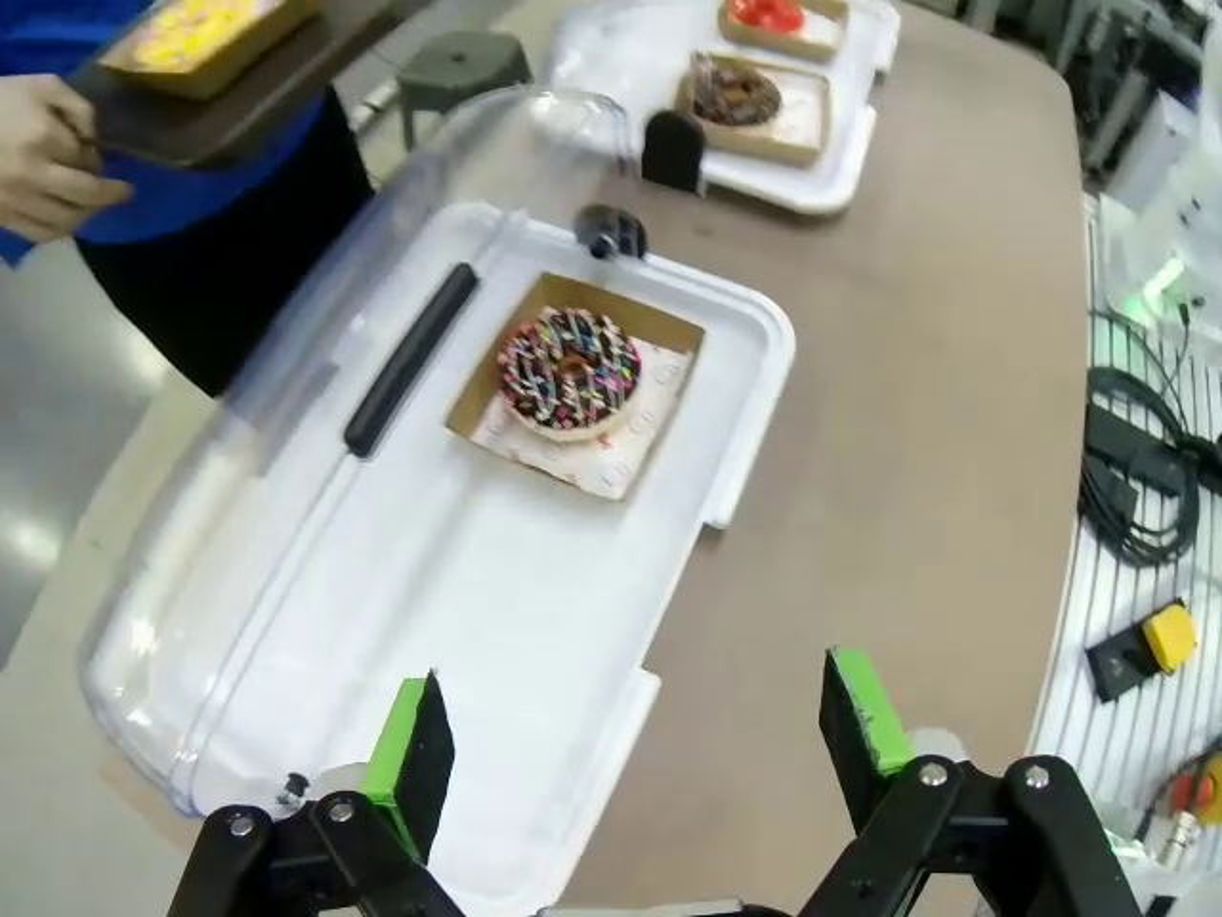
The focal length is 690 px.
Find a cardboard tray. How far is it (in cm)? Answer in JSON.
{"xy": [760, 142], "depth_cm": 55.6}
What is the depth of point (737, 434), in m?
0.441
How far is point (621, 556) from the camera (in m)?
0.428
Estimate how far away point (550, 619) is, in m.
0.414
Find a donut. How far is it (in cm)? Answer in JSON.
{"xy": [569, 367], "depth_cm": 44.3}
